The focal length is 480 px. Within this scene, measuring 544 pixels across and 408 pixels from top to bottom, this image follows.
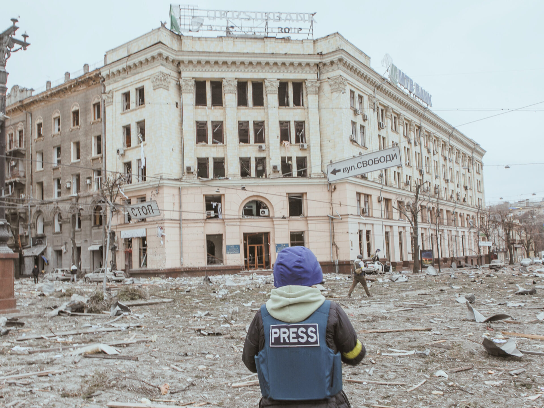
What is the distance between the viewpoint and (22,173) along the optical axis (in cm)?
4461

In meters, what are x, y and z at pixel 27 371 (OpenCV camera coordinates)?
(-3.41, 2.34, 6.63)

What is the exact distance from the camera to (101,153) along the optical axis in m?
37.8

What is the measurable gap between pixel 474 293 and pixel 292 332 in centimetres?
1565

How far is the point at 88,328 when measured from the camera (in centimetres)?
1028

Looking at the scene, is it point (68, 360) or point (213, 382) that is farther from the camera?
point (68, 360)

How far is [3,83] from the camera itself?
43.0ft

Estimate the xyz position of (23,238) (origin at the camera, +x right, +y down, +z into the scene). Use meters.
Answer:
(-22.77, 3.20, 43.71)

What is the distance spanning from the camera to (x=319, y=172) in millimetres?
36017

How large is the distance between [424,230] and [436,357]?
149ft

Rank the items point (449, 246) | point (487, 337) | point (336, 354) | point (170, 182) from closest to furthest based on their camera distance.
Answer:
point (336, 354)
point (487, 337)
point (170, 182)
point (449, 246)

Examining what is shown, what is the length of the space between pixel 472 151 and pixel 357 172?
63.3m

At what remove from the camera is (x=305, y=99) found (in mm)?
36730

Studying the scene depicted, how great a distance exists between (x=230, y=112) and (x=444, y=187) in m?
33.1

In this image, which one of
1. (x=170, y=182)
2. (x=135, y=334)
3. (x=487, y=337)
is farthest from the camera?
(x=170, y=182)

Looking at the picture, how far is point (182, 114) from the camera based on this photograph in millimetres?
34906

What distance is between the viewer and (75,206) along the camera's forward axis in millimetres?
38956

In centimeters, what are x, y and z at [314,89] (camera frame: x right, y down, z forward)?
(328, -873, 3648)

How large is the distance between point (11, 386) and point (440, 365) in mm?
5578

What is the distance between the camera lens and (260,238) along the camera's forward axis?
117 feet

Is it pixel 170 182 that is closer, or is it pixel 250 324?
pixel 250 324

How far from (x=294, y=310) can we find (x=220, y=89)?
115 ft

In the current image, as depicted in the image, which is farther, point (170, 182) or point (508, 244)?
point (508, 244)
